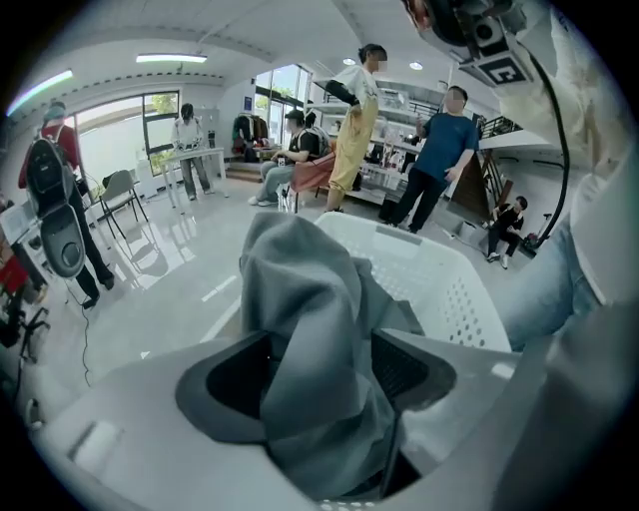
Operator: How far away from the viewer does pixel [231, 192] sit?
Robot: Maybe 2347 mm.
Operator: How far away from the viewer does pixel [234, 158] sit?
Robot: Maybe 3941 mm.
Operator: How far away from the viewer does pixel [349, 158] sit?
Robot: Maybe 1216 mm.
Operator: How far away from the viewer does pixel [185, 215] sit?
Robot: Maybe 1579 mm.
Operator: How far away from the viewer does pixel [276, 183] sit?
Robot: Maybe 1604 mm.
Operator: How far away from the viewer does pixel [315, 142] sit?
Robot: Maybe 1504 mm.
